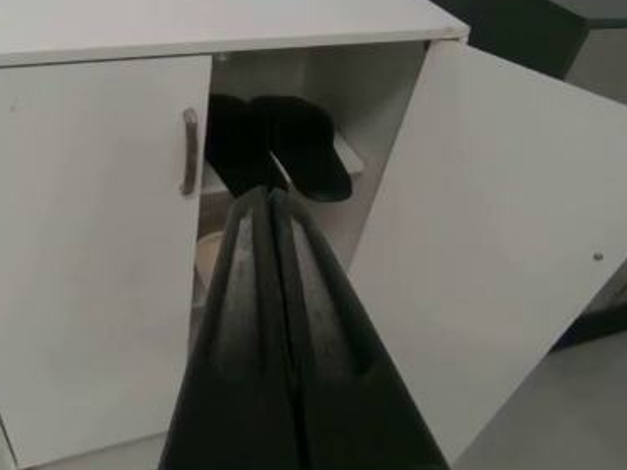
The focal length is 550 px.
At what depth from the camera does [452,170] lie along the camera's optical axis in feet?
2.033

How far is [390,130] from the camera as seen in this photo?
663 mm

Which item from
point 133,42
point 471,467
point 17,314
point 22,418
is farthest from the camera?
point 471,467

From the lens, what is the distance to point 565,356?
1.393m

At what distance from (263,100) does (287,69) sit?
4.16 inches

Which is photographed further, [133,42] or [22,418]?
[22,418]

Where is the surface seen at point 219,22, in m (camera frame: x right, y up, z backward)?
(-0.078, 0.176, -0.452)

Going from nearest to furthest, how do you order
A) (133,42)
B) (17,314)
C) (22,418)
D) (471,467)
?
(133,42) → (17,314) → (22,418) → (471,467)

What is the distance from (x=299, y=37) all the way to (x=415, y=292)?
0.386 m

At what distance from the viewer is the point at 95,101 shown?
0.408 m

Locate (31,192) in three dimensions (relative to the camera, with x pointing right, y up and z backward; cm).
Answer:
(-23.4, 3.5, -43.1)

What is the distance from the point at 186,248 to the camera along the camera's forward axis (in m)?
0.567

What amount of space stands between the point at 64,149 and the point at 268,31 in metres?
0.192

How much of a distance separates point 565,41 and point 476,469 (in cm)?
84.4

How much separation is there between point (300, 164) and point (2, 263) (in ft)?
1.164

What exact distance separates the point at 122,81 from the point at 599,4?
0.545m

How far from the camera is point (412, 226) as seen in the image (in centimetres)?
69.1

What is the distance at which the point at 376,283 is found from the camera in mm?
773

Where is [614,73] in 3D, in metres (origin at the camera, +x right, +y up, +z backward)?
(0.337, 0.185, -0.692)

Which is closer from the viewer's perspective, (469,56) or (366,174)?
(469,56)

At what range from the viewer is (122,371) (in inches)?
26.34

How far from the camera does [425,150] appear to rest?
631 millimetres

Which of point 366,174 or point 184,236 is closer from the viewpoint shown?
point 184,236
